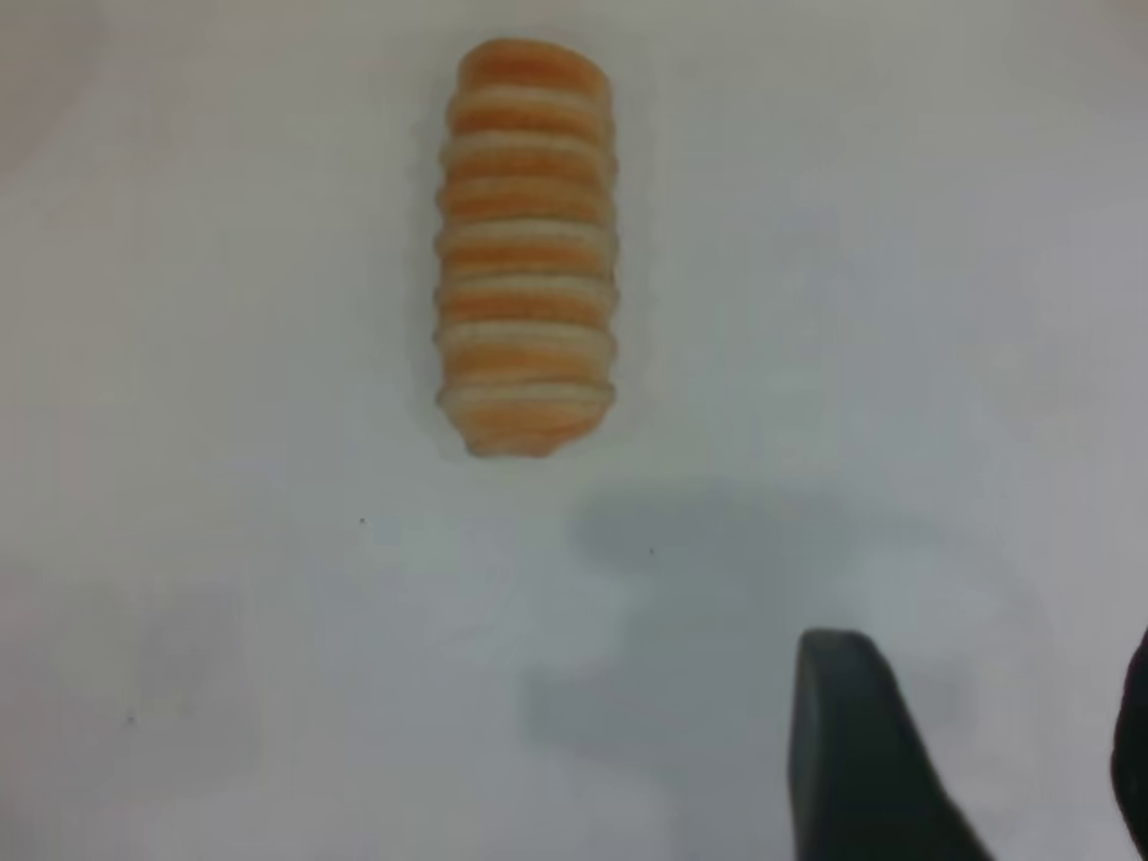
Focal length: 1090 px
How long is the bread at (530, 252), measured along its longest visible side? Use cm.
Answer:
Measured end to end, the bread at (530, 252) is approximately 14.6 centimeters.
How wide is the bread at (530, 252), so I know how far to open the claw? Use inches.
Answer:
Edge to edge, the bread at (530, 252) spans 2.5 inches.
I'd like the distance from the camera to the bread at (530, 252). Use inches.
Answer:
The bread at (530, 252) is at a depth of 14.4 inches.
